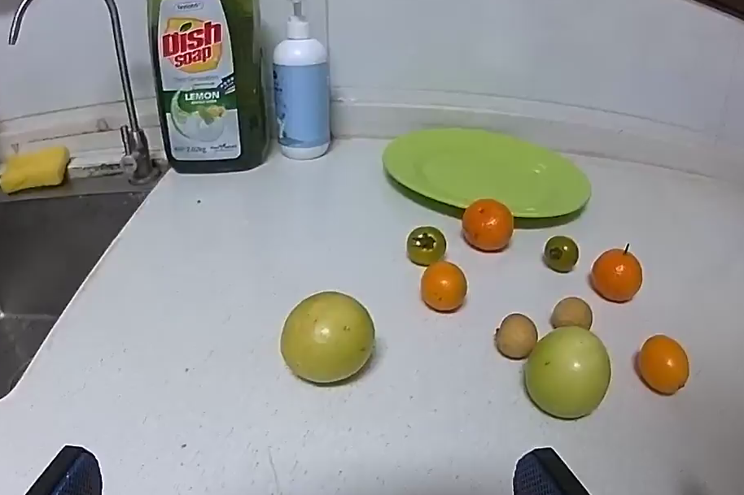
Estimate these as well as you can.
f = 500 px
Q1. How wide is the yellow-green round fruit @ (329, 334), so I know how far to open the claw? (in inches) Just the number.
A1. 1.9

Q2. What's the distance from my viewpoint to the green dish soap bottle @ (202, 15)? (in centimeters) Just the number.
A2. 41.1

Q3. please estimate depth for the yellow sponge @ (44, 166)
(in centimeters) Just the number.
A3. 56.7

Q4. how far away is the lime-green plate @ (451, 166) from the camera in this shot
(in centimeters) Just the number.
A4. 50.8

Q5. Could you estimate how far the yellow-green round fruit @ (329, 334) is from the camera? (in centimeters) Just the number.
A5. 25.7

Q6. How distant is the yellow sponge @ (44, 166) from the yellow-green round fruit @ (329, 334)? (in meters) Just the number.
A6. 0.510

